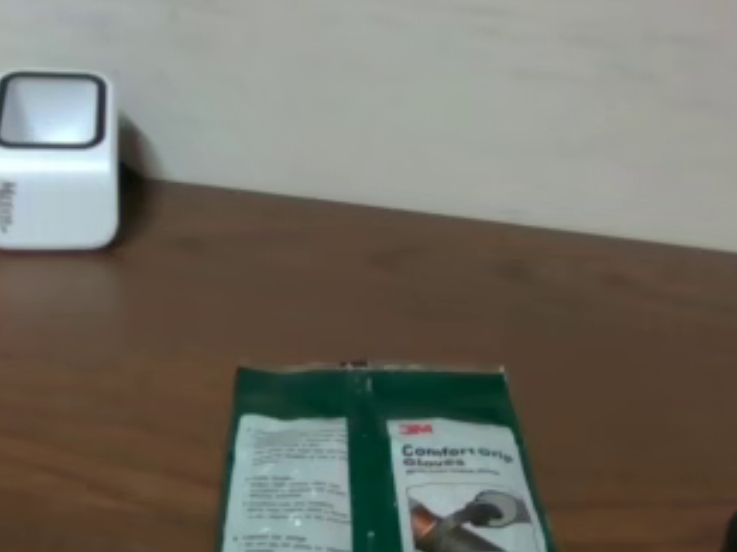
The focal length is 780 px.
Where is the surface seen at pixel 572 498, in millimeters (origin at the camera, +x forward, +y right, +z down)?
(358, 92, 101)

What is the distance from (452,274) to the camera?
1.763 ft

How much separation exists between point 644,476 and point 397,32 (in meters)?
0.35

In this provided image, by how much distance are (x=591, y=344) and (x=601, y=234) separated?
17.5cm

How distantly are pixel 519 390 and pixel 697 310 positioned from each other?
0.579 ft

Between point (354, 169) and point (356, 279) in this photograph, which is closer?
point (356, 279)

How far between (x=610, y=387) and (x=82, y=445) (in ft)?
0.92

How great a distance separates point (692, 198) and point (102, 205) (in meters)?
0.43

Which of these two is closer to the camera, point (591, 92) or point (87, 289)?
point (87, 289)

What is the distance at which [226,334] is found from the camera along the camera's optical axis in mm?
437

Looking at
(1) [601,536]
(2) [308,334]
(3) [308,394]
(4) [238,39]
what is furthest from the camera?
(4) [238,39]

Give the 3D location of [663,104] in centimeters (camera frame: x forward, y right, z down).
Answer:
(58.1, 21.1, -12.3)

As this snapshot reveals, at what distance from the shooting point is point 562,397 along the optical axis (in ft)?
1.40

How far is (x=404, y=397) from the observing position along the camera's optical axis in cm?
39.9

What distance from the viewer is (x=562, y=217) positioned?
0.62 meters

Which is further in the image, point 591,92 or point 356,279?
point 591,92

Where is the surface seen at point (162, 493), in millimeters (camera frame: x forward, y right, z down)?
(326, -89, 93)

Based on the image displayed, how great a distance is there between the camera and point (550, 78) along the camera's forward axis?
57.5 cm

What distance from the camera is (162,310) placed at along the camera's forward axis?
452 millimetres

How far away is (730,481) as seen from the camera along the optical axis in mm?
382

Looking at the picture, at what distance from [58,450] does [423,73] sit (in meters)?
0.37

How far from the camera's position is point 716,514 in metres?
0.36

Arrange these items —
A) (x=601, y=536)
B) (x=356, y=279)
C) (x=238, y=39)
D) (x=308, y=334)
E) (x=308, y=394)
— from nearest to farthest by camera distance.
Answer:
(x=601, y=536) < (x=308, y=394) < (x=308, y=334) < (x=356, y=279) < (x=238, y=39)
